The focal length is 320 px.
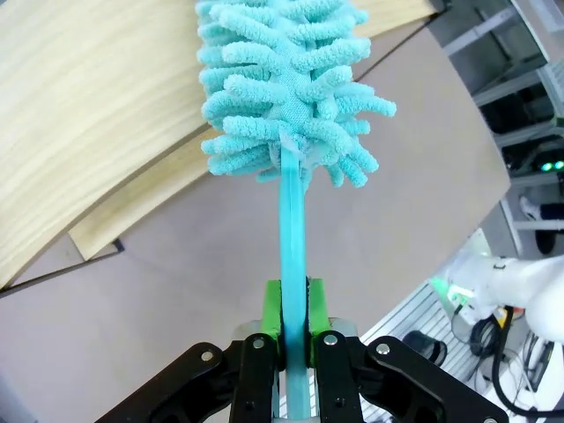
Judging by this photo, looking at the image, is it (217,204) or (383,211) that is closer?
(217,204)

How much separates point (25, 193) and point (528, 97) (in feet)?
8.654

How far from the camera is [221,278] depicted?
0.507 metres

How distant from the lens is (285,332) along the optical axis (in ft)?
0.394

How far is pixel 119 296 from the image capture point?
1.528ft

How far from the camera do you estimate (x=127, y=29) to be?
15.9 centimetres

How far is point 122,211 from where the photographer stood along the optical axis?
1.053ft

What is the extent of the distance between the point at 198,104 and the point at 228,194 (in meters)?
0.347

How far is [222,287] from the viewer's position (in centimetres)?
50.7

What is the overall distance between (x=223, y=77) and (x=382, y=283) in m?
0.532

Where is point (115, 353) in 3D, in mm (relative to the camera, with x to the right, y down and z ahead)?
(-284, 235, 459)

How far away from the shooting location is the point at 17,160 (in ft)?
0.464

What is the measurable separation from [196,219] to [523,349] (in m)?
1.047

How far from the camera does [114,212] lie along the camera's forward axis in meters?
0.319

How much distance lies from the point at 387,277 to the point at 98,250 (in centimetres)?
49.0

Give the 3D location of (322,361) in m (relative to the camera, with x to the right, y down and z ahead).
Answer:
(0.013, 0.047, 0.095)

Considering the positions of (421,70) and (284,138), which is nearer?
(284,138)

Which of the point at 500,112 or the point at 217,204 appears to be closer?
the point at 217,204

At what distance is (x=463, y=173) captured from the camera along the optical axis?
0.633 m

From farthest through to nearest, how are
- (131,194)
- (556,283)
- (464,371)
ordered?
(464,371) > (556,283) > (131,194)

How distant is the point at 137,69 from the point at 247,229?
375 millimetres

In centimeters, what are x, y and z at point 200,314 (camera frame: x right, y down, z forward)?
(-13.5, 16.1, 49.7)

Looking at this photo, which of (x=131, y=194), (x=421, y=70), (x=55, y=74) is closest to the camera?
(x=55, y=74)
